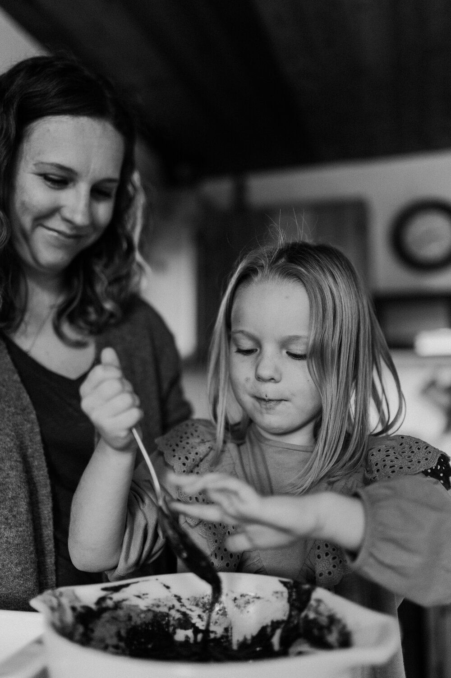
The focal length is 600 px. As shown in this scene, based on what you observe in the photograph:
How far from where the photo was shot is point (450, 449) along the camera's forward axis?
2773 mm

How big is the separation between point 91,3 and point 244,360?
169cm

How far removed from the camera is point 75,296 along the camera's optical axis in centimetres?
124

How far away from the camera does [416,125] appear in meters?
3.12

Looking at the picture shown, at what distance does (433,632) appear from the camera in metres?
1.85

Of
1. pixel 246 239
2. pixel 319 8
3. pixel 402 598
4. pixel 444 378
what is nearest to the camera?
pixel 402 598

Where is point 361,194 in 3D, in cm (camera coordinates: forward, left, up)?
(369, -83, 88)

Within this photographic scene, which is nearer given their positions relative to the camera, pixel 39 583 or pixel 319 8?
pixel 39 583

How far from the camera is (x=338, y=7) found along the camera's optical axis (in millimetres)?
2033

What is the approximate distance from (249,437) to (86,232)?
482 mm

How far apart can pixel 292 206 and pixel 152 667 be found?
3.24 metres

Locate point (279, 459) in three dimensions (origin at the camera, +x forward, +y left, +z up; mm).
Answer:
(900, -81, -179)

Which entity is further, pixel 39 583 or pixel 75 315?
pixel 75 315

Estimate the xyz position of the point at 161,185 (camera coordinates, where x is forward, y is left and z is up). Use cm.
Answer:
(351, 37, 89)

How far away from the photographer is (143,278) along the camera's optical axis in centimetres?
141

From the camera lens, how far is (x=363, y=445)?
0.86m

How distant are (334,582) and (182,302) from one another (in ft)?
8.01

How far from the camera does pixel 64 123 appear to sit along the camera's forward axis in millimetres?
1033

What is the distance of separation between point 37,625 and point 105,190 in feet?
2.46

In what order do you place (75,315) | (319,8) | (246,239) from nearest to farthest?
(75,315) < (319,8) < (246,239)

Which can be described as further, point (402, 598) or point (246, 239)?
point (246, 239)

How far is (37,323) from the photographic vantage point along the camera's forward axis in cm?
118

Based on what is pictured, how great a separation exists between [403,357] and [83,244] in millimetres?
2102
